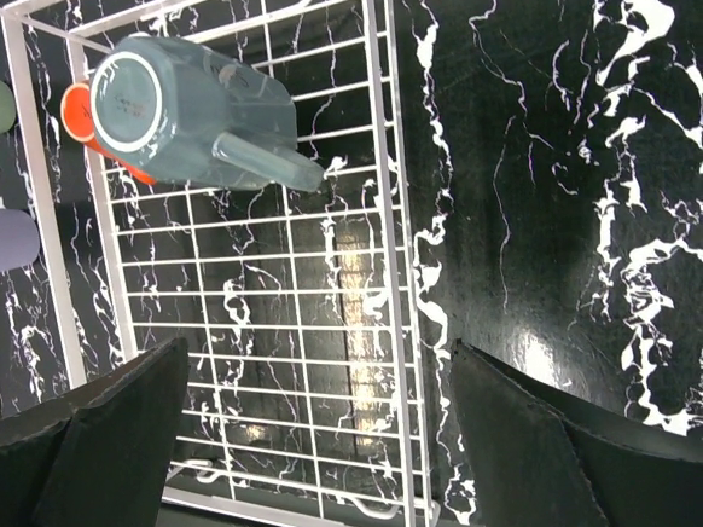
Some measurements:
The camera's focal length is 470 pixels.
How far left/right must the TCP travel to sit in line with the handle at x=285, y=166?
=> Left 18 mm
Measure the sideways offset of the orange cup from the jaws.
A: left 165 mm
B: right 165 mm
=> A
how far forward along the gripper's axis is the handle at x=285, y=166 relative to the finger tips
A: 149 mm
B: 326 mm
=> A
What's the camera depth reading for the orange cup?
A: 210 mm
B: 321 mm
=> B
